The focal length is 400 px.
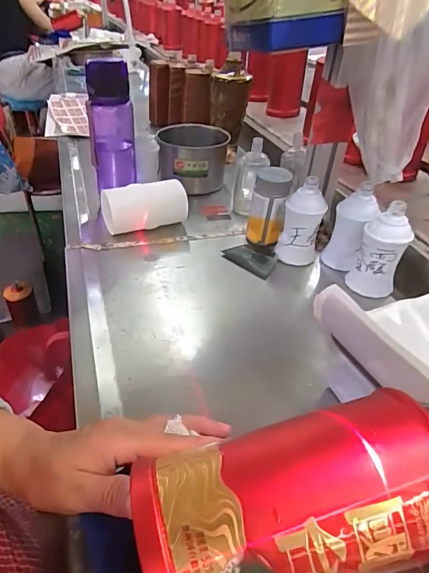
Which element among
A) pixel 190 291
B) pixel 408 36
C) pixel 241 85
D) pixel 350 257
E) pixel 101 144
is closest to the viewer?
pixel 408 36

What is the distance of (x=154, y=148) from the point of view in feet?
2.34

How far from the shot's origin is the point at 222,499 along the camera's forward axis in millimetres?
192

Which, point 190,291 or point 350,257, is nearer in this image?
point 190,291

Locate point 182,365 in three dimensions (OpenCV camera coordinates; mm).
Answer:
(-39, 88, 428)

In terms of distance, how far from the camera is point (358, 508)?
0.622 ft

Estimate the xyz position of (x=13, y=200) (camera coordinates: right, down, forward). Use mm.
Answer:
(-1098, -457, 2045)

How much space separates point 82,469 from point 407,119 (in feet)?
1.49

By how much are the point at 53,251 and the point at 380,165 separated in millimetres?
1635

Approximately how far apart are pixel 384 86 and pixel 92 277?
415mm

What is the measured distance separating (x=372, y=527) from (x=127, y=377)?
0.27 m

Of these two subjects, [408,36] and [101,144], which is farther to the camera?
[101,144]

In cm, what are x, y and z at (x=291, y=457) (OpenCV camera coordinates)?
(4.0, 9.4, 21.6)

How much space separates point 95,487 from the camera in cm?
22.8

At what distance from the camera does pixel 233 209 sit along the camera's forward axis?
0.72 metres

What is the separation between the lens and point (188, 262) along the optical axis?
23.32 inches

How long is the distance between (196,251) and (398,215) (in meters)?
0.27

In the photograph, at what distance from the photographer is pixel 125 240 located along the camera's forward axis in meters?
0.62

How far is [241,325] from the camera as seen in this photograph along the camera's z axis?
19.29 inches

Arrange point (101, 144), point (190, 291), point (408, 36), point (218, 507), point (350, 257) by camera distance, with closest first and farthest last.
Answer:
point (218, 507) → point (408, 36) → point (190, 291) → point (350, 257) → point (101, 144)

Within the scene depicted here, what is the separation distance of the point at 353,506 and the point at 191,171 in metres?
0.64

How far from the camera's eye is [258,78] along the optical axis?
1.13 meters

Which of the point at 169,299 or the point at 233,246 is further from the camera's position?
the point at 233,246
